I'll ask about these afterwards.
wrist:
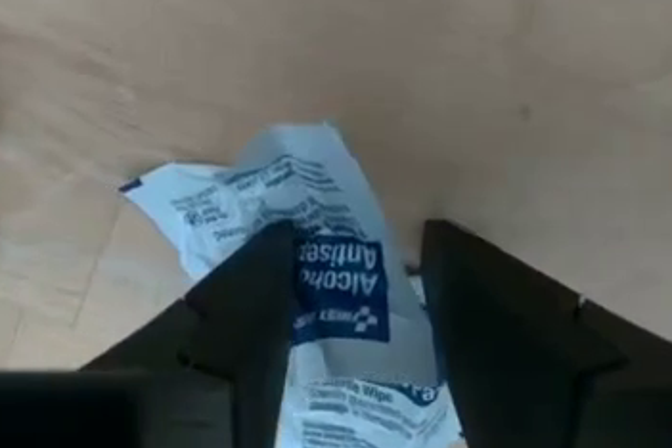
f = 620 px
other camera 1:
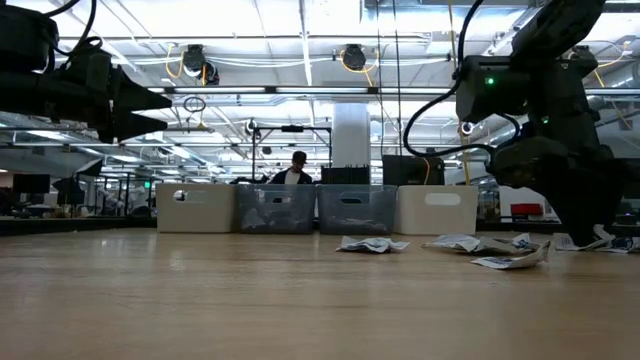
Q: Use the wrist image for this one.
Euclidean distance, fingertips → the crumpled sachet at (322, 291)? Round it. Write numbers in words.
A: one centimetre
